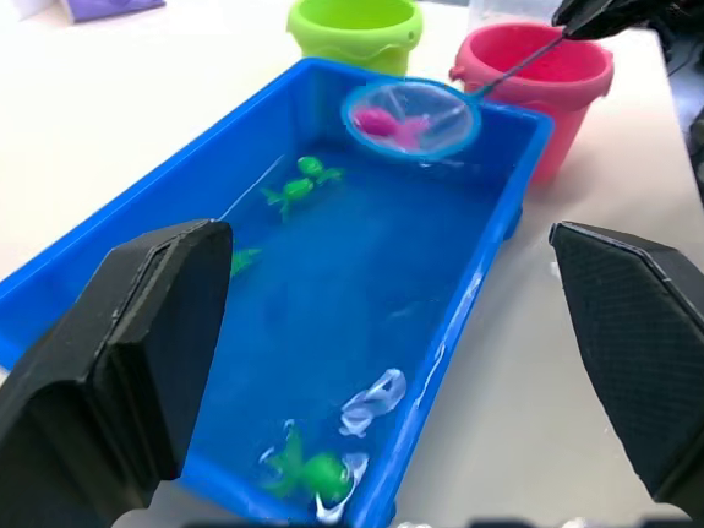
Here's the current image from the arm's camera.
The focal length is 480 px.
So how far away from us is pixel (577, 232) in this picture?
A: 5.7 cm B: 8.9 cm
B
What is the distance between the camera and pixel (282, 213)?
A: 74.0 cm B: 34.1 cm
B
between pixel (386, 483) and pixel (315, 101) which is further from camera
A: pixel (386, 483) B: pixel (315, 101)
B
